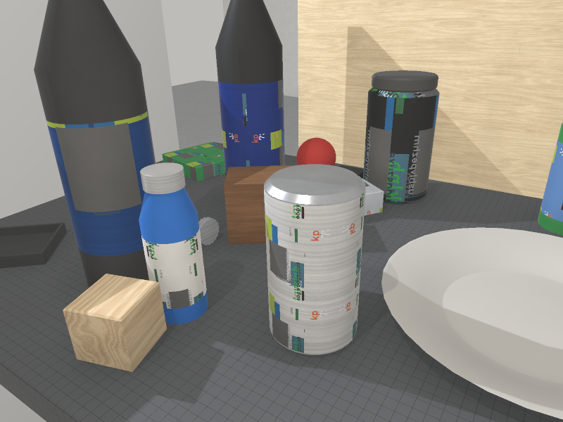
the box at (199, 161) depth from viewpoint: 64.4 cm.
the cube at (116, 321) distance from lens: 27.8 cm.
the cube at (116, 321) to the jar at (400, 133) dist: 36.4 cm.
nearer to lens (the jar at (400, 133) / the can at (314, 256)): The can.
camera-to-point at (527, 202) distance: 53.7 cm.
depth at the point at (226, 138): 51.5 cm.
